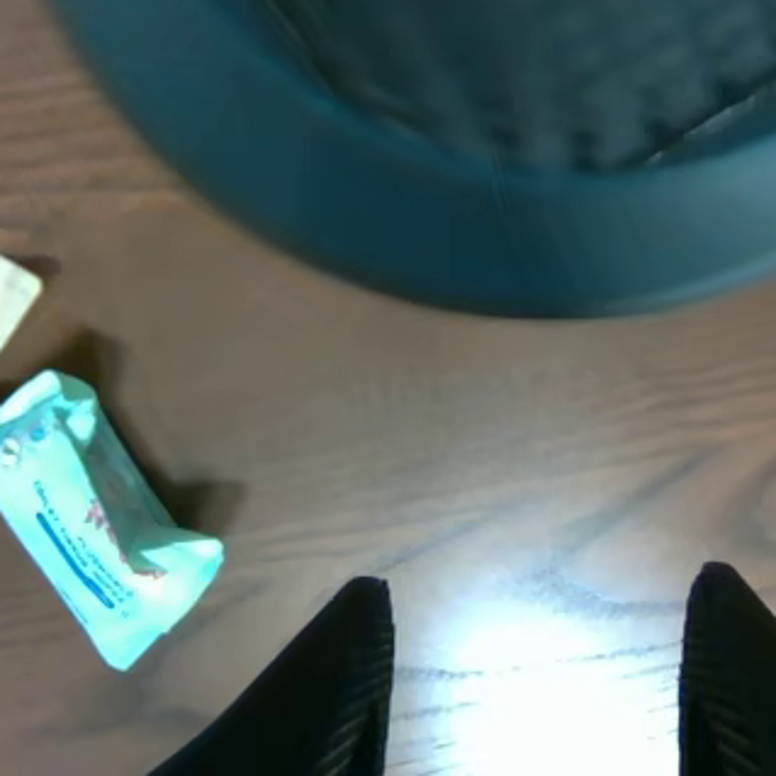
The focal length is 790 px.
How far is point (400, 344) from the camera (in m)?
0.373
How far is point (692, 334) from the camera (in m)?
0.383
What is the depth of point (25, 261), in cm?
36.2
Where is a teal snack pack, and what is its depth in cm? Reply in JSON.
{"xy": [130, 568], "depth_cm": 31.1}
